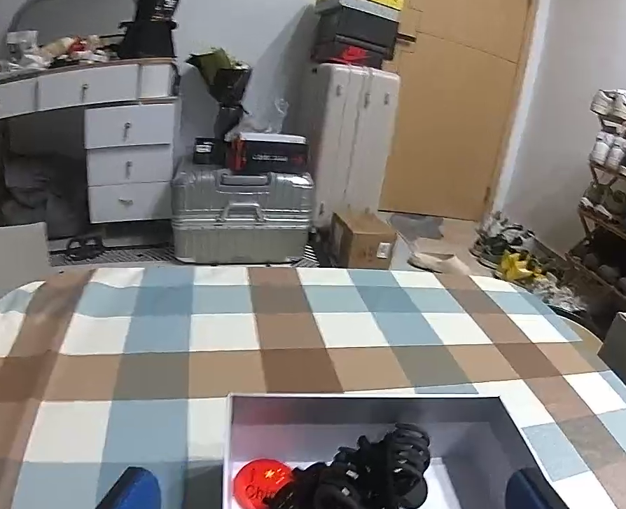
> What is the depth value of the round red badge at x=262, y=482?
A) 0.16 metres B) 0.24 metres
B
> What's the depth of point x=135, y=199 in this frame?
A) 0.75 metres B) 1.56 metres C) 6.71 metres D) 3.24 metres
B
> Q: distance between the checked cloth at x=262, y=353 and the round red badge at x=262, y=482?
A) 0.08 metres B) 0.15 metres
B
